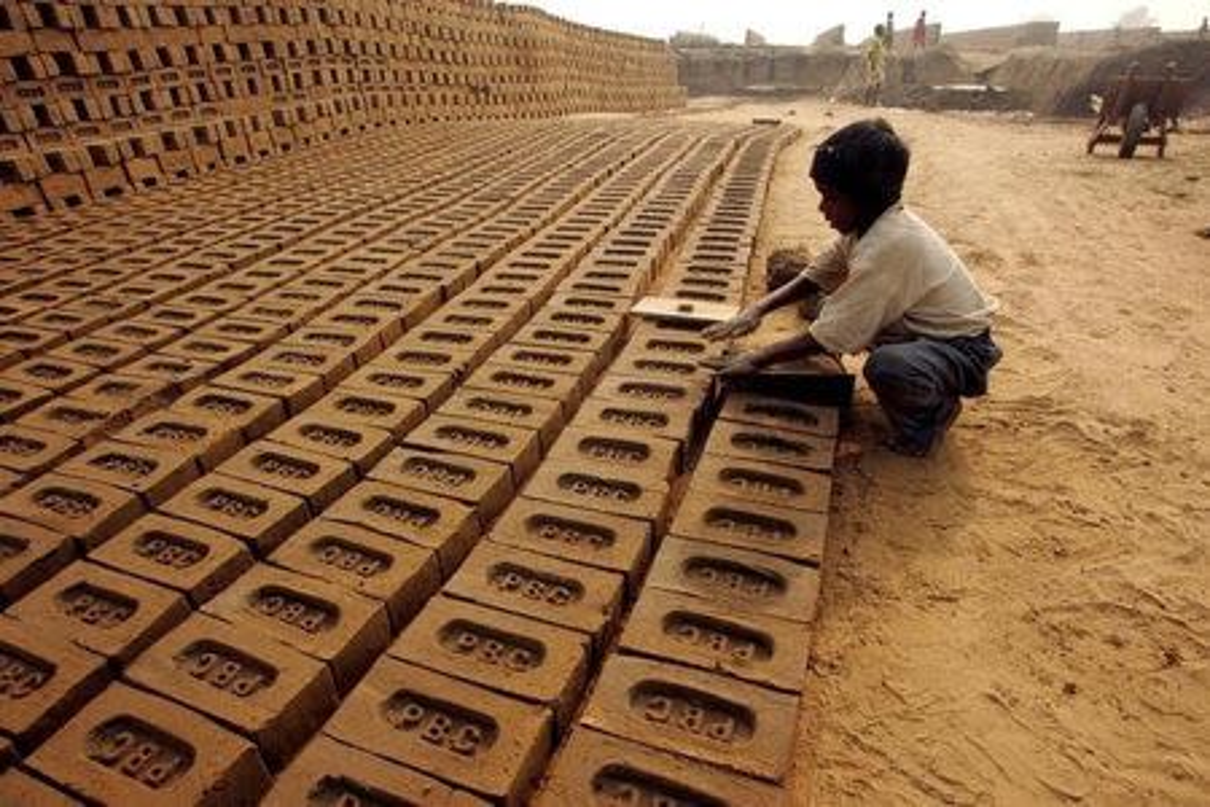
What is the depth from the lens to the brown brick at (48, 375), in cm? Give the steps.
Opposite edges: (0, 375), (97, 370)
Real size across the line of sight: about 42.3 cm
Size in the image = sqrt((97 - 0)^2 + (375 - 370)^2) = 97 px
Focal length: about 710 px
Distance from the camera = focal length * real size / size in the image = 710 * 42.3 / 97 = 309.6 cm
